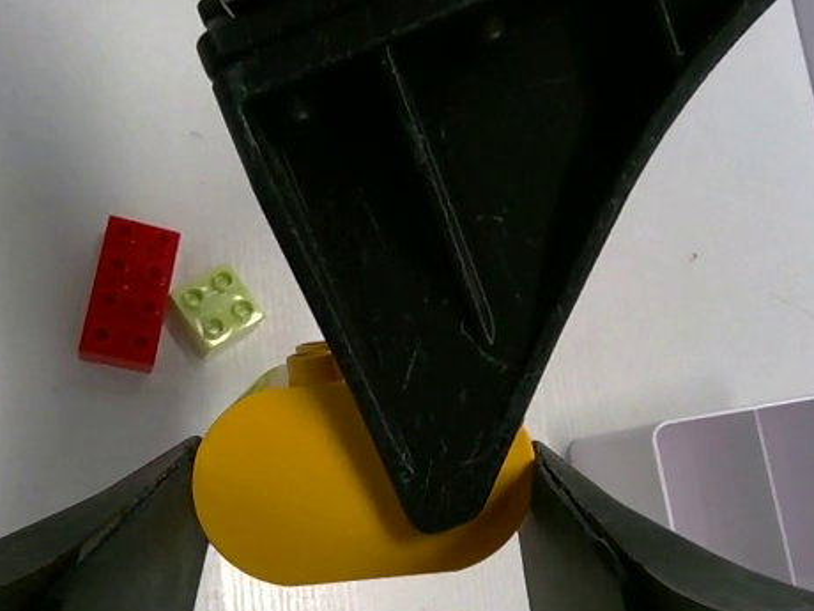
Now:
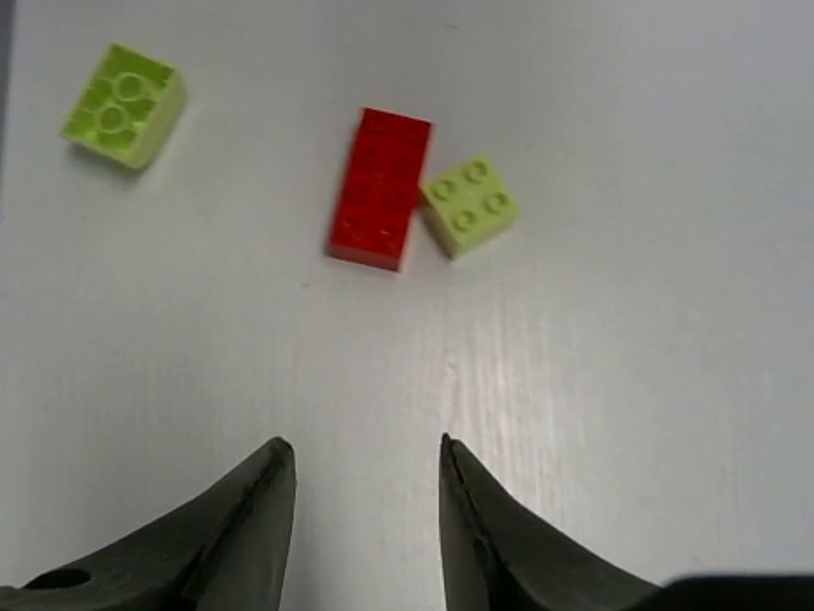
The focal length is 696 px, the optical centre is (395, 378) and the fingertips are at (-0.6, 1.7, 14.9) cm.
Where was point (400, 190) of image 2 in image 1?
[150, 297]
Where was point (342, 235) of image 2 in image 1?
[91, 339]
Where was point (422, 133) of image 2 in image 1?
[170, 243]
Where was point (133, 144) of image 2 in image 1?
out of view
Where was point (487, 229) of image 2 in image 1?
[234, 332]
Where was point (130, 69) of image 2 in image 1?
out of view
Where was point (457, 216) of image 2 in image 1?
[206, 322]
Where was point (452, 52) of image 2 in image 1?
[197, 162]
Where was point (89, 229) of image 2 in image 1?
out of view
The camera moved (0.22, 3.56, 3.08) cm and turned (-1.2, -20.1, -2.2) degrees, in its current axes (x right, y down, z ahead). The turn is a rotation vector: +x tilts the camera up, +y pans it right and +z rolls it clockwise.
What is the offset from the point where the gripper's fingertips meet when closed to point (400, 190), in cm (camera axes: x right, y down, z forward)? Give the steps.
Same point in image 1: (150, 297)
Lens distortion: small
With the camera's turn undone = (150, 297) rotated by (1.2, 20.1, 2.2) degrees = (407, 283)
Disparity in y = 283 - 190 = 93 px
Pixels from centre = 283 - 378 = -95 px
Depth = (focal length * move down - pixels from centre * move ahead) / disparity = (696 * 3.56 - (-95) * 3.08) / 93 = (2477.76 - (-292.6)) / 93 = 2770.36 / 93 = 29.8 cm
Right of the camera = (x - centre x) * depth / focal length = (400 - 395) * 29.8 / 696 = 0.2 cm
Down from the camera = (y - centre y) * depth / focal length = (190 - 378) * 29.8 / 696 = -8.0 cm
Offset = (right, down, depth) - fingertips = (0.2, -8.0, 29.8) - (-0.6, 1.7, 14.9) = (0.8, -9.7, 14.9) cm
If I closed now, would that point be between the fingertips? no
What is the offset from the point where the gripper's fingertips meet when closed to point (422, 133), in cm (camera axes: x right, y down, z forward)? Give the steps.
Same point in image 1: (170, 243)
Lens distortion: small
With the camera's turn undone = (170, 243) rotated by (1.2, 20.1, 2.2) degrees = (426, 231)
Disparity in y = 231 - 133 = 98 px
Pixels from centre = 231 - 378 = -147 px
Depth = (focal length * move down - pixels from centre * move ahead) / disparity = (696 * 3.56 - (-147) * 3.08) / 98 = (2477.76 - (-452.76)) / 98 = 2930.52 / 98 = 29.9 cm
Right of the camera = (x - centre x) * depth / focal length = (422 - 395) * 29.9 / 696 = 1.2 cm
Down from the camera = (y - centre y) * depth / focal length = (133 - 378) * 29.9 / 696 = -10.5 cm
Offset = (right, down, depth) - fingertips = (1.2, -10.5, 29.9) - (-0.6, 1.7, 14.9) = (1.8, -12.2, 15.0) cm
If I closed now, would that point be between the fingertips? no
